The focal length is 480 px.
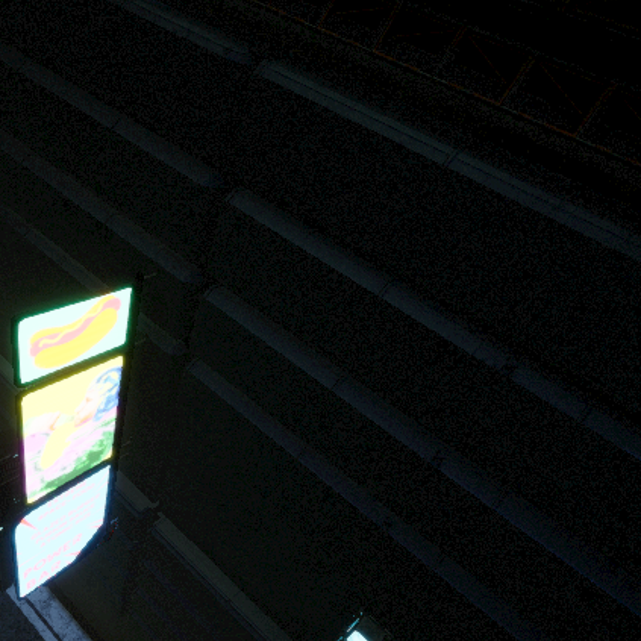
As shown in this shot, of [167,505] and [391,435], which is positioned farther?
[167,505]

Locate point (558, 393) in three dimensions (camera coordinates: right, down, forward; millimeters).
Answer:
(1492, 479, 3194)

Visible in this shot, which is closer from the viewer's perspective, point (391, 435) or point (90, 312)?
point (391, 435)

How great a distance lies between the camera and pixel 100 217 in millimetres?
5080

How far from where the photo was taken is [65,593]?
10273mm

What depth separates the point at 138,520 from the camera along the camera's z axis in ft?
22.1

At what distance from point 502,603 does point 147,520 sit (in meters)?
5.14

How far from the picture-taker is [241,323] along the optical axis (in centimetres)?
441

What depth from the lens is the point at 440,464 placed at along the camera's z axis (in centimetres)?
375

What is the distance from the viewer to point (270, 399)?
4488mm

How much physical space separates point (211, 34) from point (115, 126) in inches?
53.1

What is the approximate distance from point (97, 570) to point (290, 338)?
7.22 metres

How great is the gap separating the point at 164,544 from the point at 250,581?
4.79 ft

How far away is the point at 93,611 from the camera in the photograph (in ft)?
31.6

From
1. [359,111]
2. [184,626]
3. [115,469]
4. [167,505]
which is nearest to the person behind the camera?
[359,111]

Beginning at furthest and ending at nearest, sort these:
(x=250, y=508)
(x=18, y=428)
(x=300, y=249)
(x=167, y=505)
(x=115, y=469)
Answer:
(x=167, y=505)
(x=115, y=469)
(x=250, y=508)
(x=18, y=428)
(x=300, y=249)

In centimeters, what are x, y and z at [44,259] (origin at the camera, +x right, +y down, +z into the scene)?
(-346, -74, 589)

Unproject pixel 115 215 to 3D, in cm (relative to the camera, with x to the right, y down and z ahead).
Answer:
(-217, -108, 509)

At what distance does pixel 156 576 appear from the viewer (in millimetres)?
6963

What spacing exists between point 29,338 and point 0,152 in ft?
10.2

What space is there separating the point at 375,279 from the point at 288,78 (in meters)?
1.51

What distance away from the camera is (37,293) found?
6.66 metres

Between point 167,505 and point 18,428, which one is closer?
point 18,428
